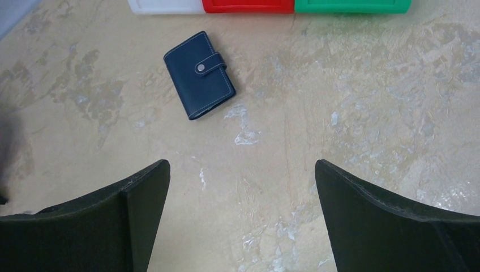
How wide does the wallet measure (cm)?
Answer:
7.9
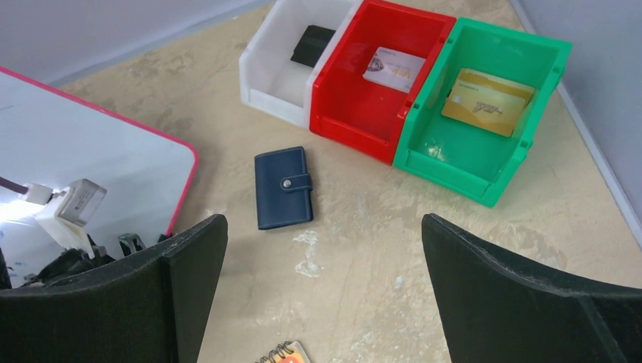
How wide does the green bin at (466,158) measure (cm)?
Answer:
11.9
